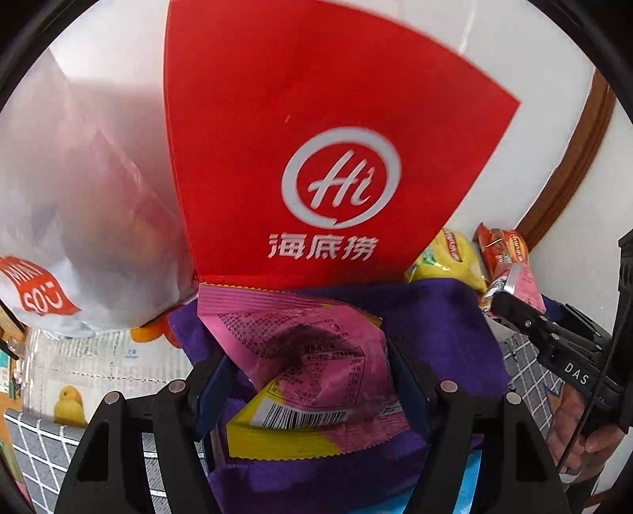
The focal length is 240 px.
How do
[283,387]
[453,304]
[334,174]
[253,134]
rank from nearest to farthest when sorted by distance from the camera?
[283,387], [253,134], [334,174], [453,304]

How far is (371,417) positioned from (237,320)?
7.5 centimetres

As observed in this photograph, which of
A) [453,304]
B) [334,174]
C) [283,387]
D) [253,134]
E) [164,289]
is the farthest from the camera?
[453,304]

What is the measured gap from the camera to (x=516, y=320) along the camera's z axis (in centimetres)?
12.9

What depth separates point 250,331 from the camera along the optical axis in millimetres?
95

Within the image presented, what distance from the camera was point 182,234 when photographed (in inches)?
8.75

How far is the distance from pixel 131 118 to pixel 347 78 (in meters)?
0.20

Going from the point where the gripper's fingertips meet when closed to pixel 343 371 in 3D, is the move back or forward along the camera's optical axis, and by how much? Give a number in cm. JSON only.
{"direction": "back", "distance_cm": 4.4}

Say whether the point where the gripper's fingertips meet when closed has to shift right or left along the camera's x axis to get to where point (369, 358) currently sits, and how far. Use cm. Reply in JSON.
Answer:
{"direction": "right", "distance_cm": 2.3}

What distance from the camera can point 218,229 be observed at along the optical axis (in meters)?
0.17

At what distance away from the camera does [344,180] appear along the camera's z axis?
0.15 metres

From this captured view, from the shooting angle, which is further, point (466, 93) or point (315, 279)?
point (315, 279)

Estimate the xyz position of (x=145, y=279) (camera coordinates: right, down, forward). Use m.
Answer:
(-0.145, 0.004, 0.176)

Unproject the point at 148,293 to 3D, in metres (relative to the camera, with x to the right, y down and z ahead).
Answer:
(-0.150, 0.017, 0.186)

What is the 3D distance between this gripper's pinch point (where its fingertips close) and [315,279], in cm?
11.4

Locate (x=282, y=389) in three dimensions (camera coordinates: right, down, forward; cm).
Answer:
(-1.1, 4.4, 8.5)

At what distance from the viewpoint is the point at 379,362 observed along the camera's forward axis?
0.09 metres

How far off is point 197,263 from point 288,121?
0.14 metres

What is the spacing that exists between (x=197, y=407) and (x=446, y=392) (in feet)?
0.27

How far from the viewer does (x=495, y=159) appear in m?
0.28

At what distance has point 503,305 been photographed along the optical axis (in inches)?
5.61

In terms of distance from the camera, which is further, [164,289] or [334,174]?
[164,289]

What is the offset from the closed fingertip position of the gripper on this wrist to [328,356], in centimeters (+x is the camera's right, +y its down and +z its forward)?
(0.7, -0.3, -3.9)

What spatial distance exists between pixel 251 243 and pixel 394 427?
0.533 feet

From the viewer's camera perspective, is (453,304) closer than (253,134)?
No

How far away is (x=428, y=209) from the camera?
186mm

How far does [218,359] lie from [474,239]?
539mm
